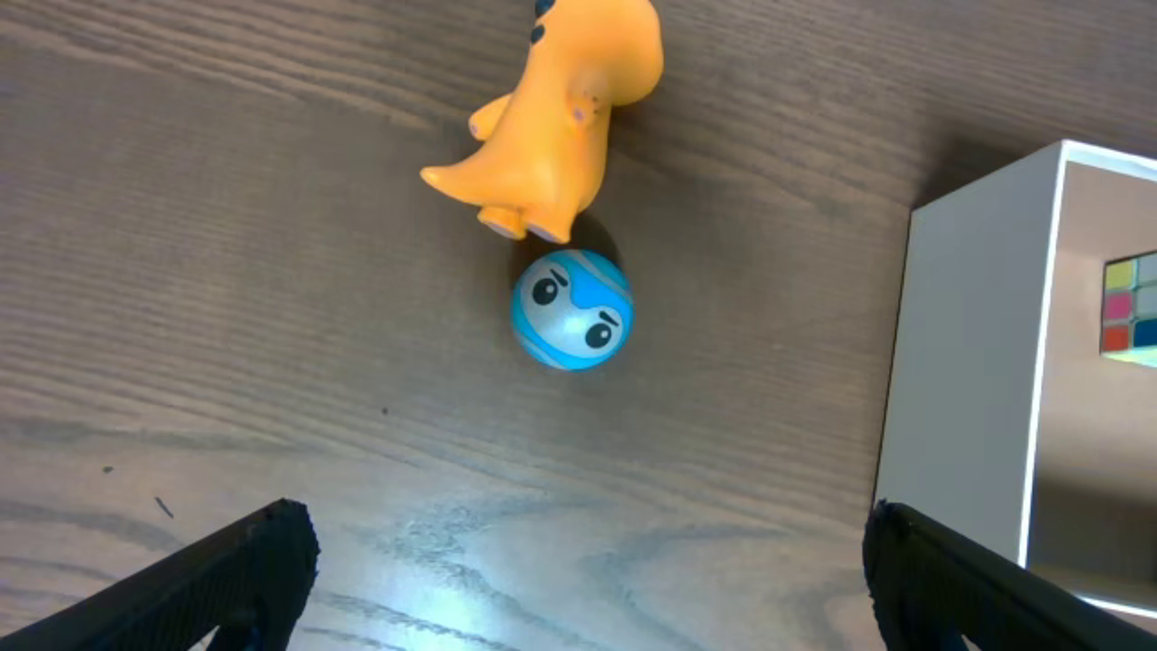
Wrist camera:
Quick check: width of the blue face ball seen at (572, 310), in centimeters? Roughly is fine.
5
